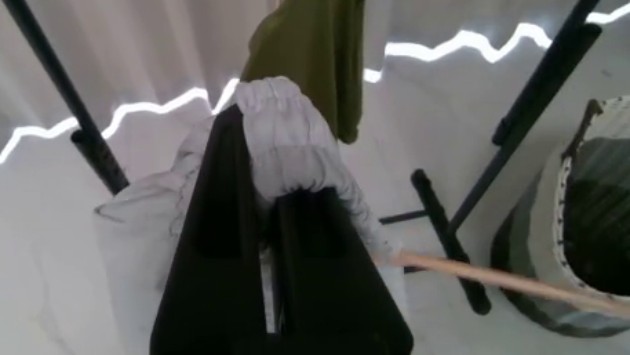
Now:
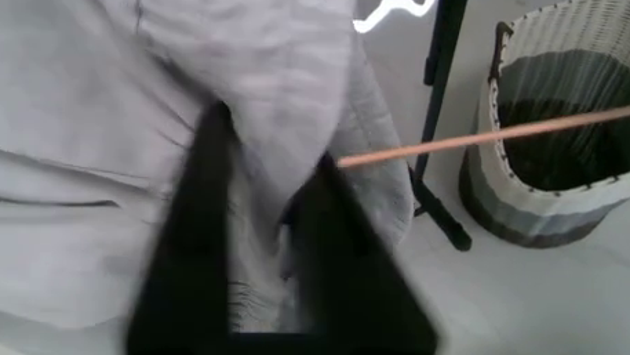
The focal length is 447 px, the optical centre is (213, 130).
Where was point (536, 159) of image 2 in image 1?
[581, 242]
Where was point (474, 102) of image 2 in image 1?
[535, 169]
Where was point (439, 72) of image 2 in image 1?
[512, 135]
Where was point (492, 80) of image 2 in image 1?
[567, 158]
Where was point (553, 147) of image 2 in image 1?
[603, 234]
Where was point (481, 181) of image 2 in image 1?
[522, 256]
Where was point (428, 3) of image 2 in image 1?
[504, 50]
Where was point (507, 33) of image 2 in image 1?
[597, 113]
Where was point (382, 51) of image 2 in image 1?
[445, 87]
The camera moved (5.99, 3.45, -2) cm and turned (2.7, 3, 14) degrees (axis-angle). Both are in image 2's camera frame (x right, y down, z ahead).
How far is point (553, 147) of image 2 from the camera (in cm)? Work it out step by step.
Match in image 1: (603, 234)
Lens distortion: small
Corrected for the turn = (603, 234) rotated by (-2.7, -3, -14) degrees = (581, 160)
Disparity in x = 581 − 553 = 28 px
Pixels from centre = 581 − 213 = 368 px
Depth = (focal length × move right − pixels from centre × move ahead) ÷ disparity = (447 × 5.99 − 368 × (-2)) ÷ 28 = (2677.53 − (-736)) ÷ 28 = 3413.53 ÷ 28 = 121.9 cm
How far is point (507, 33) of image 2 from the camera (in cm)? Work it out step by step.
Match in image 1: (597, 113)
Lens distortion: small
Corrected for the turn = (597, 113) rotated by (-2.7, -3, -14) degrees = (544, 49)
Disparity in x = 544 − 507 = 37 px
Pixels from centre = 544 − 213 = 331 px
Depth = (focal length × move right − pixels from centre × move ahead) ÷ disparity = (447 × 5.99 − 331 × (-2)) ÷ 37 = (2677.53 − (-662)) ÷ 37 = 3339.53 ÷ 37 = 90.3 cm
